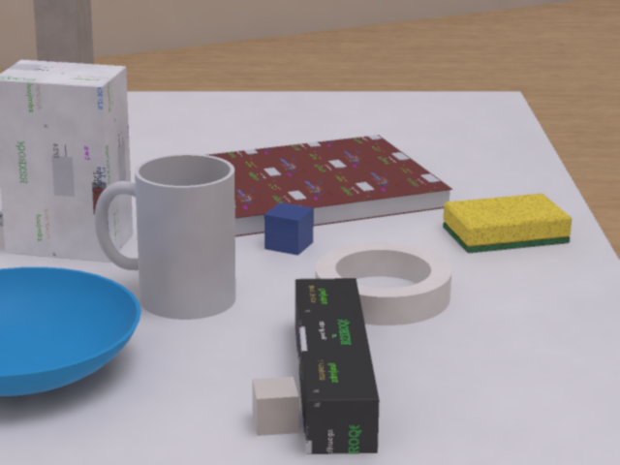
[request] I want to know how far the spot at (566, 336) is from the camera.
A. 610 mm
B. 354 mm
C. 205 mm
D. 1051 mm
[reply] D. 1051 mm
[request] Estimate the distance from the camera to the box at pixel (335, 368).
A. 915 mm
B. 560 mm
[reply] A. 915 mm
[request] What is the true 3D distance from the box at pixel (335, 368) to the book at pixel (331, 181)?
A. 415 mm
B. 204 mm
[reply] A. 415 mm
